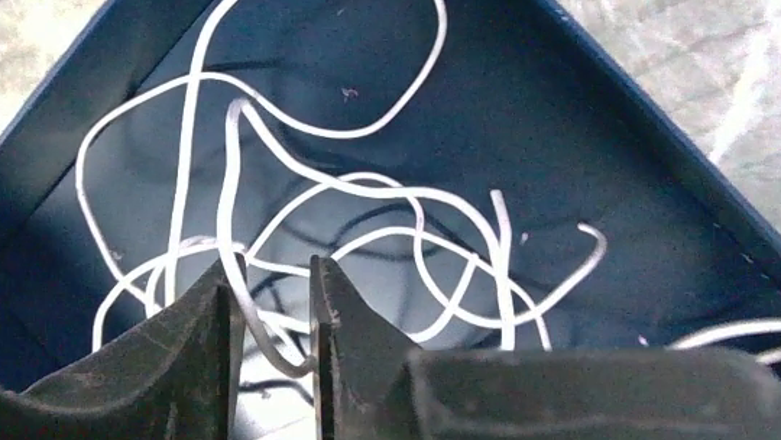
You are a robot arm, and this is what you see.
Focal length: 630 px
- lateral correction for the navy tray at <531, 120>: right
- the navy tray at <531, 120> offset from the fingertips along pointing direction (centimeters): 4.0
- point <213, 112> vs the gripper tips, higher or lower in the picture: higher
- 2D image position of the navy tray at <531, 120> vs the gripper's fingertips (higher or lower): higher
